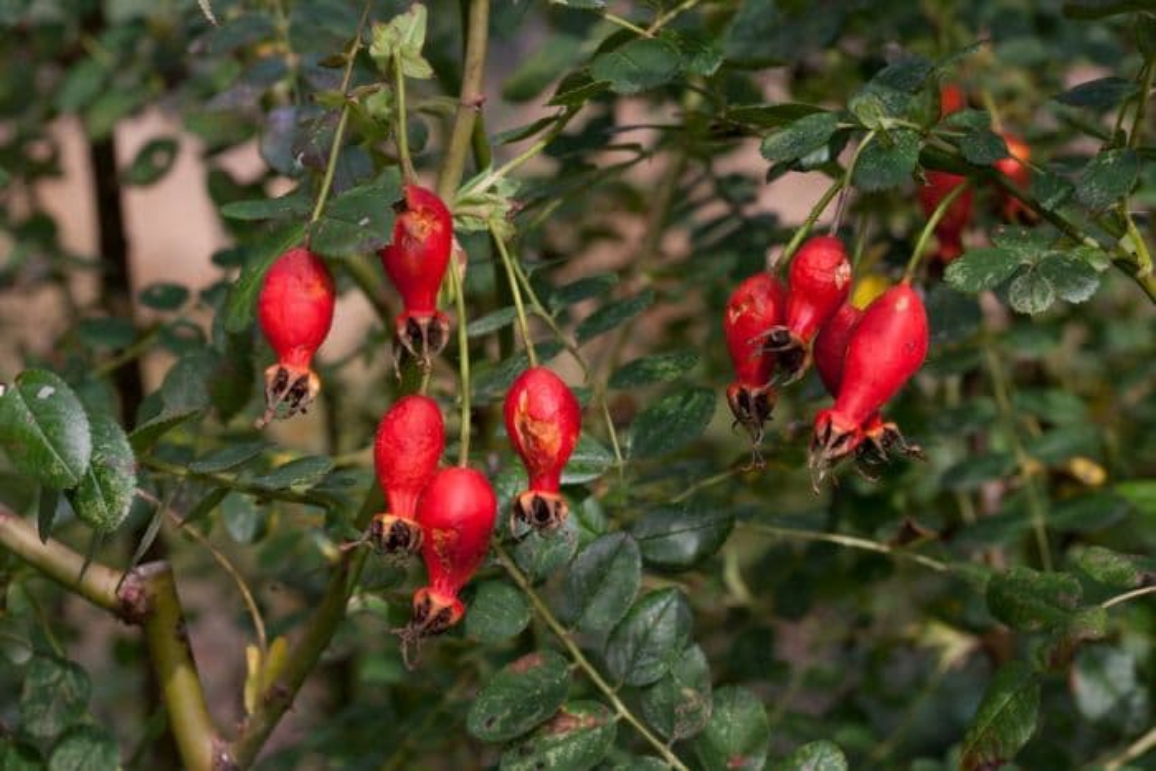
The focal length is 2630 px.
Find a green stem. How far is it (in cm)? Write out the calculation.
Pixel: (516, 296)
Endpoints: (491, 225), (535, 365)
Span in pixels = sqrt((535 - 491)**2 + (365 - 225)**2) = 147 px
Real span ~ 2.6 cm
Depth = focal length * real span / span in pixels = 2630 * 2.6 / 147 = 46.5 cm
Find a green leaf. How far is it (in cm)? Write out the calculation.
Pixel: (106, 477)
Endpoints: (99, 532), (111, 416)
Span in pixels = sqrt((111 - 99)**2 + (532 - 416)**2) = 117 px
Real span ~ 2.0 cm
Depth = focal length * real span / span in pixels = 2630 * 2.0 / 117 = 45.0 cm
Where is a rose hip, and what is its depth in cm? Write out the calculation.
Pixel: (294, 329)
Endpoints: (286, 416), (303, 246)
Span in pixels = sqrt((303 - 286)**2 + (416 - 246)**2) = 171 px
Real span ~ 2.9 cm
Depth = focal length * real span / span in pixels = 2630 * 2.9 / 171 = 44.6 cm
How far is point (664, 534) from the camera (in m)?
0.49
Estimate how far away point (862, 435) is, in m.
0.45
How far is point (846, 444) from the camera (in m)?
0.44
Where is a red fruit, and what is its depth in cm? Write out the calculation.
Pixel: (872, 375)
Endpoints: (821, 473), (914, 291)
Span in pixels = sqrt((914 - 821)**2 + (473 - 291)**2) = 204 px
Real span ~ 3.4 cm
Depth = focal length * real span / span in pixels = 2630 * 3.4 / 204 = 43.8 cm
